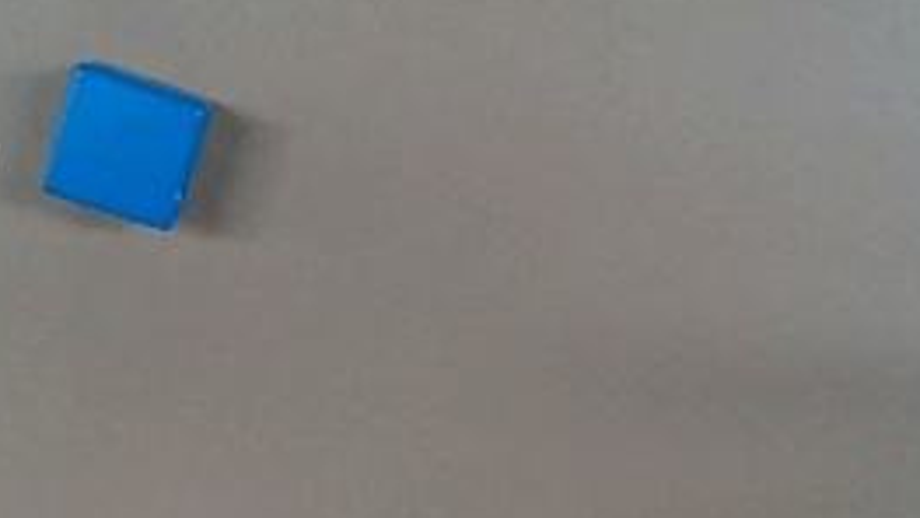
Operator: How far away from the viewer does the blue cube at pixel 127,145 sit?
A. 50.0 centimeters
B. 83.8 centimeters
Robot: A
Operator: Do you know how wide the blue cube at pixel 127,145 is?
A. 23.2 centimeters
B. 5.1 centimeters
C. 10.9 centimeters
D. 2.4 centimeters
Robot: B
